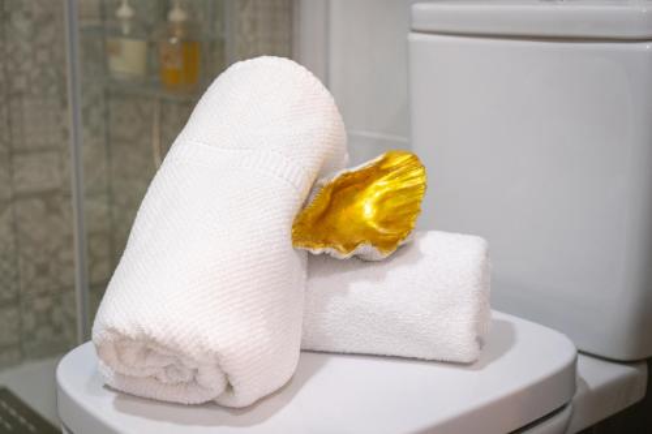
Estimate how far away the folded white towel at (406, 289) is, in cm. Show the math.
Opposite edges: (305, 297), (488, 297)
True span ≈ 18.3 cm
Apparent span = 488 - 305 = 183 px
Focal length ≈ 830 px
Distance from the camera = focal length × true span / apparent span = 830 × 18.3 / 183 = 83.0 cm
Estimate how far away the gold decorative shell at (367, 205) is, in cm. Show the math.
Opposite edges: (291, 241), (427, 183)
True span ≈ 14.7 cm
Apparent span = √((427 - 291)² + (241 - 183)²) = 148 px
Distance from the camera = focal length × true span / apparent span = 830 × 14.7 / 148 = 82.4 cm
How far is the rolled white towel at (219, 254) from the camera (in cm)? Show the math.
Opposite edges: (263, 56), (180, 404)
True span ≈ 32.2 cm
Apparent span = √((263 - 180)² + (404 - 56)²) = 358 px
Distance from the camera = focal length × true span / apparent span = 830 × 32.2 / 358 = 74.7 cm
